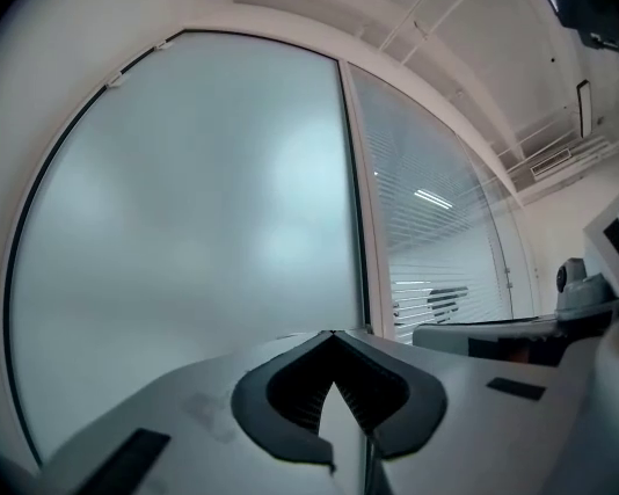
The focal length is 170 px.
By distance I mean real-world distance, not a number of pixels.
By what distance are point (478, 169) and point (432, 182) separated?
0.938 metres

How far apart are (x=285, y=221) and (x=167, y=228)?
0.779 ft

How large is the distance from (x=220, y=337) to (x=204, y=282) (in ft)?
0.337

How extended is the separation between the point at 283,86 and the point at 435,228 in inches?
29.99

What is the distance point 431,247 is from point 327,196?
401 millimetres

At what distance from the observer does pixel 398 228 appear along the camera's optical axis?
47.7cm

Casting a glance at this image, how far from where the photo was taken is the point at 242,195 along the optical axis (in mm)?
357

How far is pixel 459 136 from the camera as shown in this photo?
3.382 feet

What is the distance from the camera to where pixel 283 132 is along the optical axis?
436mm

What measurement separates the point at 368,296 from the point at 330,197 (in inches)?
10.06

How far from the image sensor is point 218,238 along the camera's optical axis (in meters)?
0.321

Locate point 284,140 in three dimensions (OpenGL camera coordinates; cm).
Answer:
(-7.2, 28.7, -43.0)

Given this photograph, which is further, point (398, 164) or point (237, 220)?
point (398, 164)

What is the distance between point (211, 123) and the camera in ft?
1.224

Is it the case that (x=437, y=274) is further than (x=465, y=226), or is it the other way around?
(x=465, y=226)

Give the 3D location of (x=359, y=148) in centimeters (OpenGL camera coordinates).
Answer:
(15.4, 31.2, -49.2)

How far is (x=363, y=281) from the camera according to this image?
0.391m

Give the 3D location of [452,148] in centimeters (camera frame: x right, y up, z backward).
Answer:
(94.9, 67.2, -85.8)

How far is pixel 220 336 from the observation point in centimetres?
27.9

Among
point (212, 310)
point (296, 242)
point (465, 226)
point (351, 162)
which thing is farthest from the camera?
point (465, 226)

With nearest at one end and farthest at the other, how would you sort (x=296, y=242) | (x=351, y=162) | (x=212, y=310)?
(x=212, y=310)
(x=296, y=242)
(x=351, y=162)

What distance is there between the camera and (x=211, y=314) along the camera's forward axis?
0.283 meters

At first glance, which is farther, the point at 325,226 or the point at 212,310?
the point at 325,226
